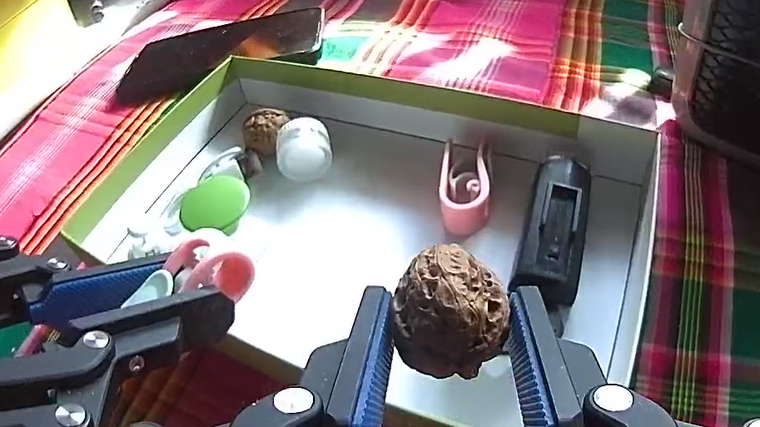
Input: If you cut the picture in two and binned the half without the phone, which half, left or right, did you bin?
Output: Right.
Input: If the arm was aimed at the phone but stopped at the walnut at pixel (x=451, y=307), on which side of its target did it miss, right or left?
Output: Right.
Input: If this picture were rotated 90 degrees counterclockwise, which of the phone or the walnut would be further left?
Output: The phone.
